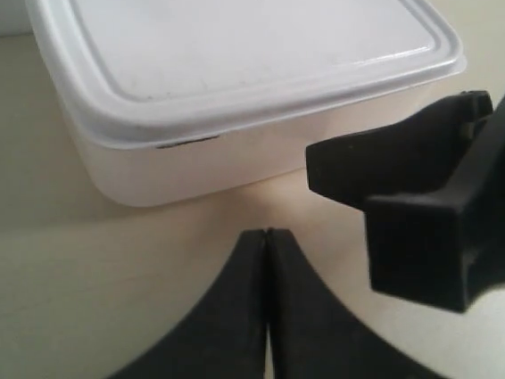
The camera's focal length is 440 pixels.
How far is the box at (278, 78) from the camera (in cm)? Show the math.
True size ≈ 16.5 cm
Edges: (52, 78), (441, 78)
Apparent size = 441 − 52 = 389 px
Distance from the camera = focal length × true size ÷ apparent size = 440 × 16.5 ÷ 389 = 18.7 cm
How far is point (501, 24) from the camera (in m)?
0.387
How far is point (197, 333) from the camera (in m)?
0.070
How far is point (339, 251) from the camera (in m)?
0.206
